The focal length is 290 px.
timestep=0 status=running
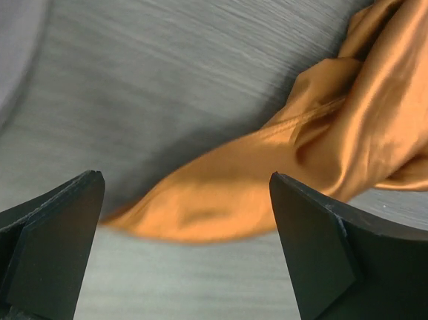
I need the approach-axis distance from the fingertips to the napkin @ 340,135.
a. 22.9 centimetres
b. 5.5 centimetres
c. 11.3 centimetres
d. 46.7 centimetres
b
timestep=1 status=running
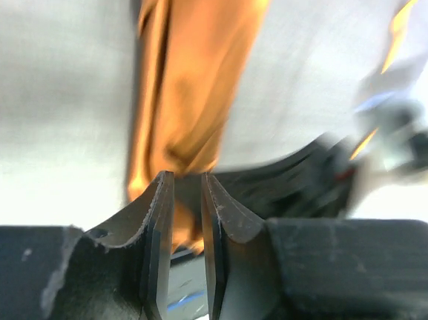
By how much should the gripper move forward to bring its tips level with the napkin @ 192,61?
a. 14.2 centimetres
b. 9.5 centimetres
b
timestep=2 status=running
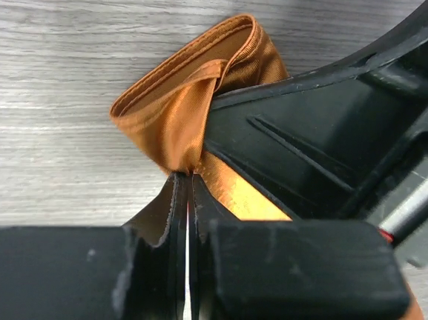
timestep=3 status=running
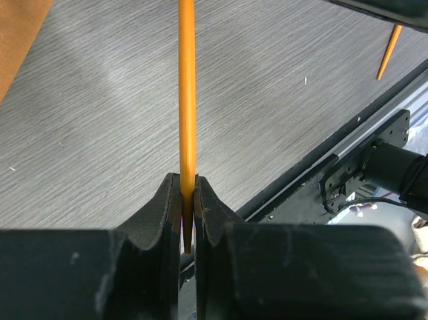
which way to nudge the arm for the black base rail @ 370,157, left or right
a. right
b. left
a
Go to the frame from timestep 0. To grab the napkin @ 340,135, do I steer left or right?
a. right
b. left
a
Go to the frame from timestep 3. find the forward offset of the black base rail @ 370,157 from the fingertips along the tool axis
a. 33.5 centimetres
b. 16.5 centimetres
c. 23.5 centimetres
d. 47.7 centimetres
b
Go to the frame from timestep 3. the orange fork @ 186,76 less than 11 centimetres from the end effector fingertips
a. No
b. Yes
b
